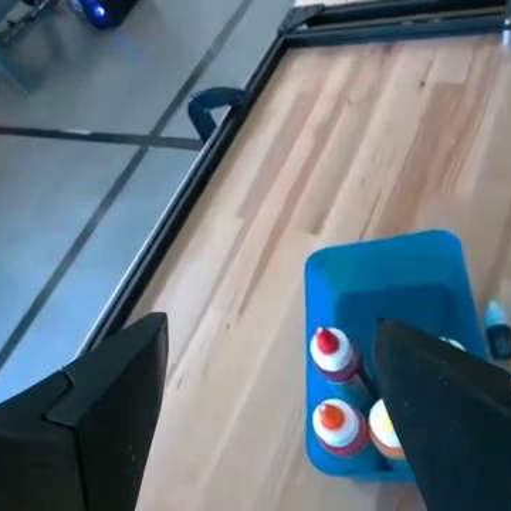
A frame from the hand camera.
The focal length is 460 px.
Input: How far forward is the blue plastic bin @ x=396, y=277, measured from the fingertips along where the gripper points, in mm?
Output: Roughly 290 millimetres
Input: Which side of the fingers is the blue plastic bin @ x=396, y=277 on, and how far over, in mm?
Output: Right by 133 millimetres
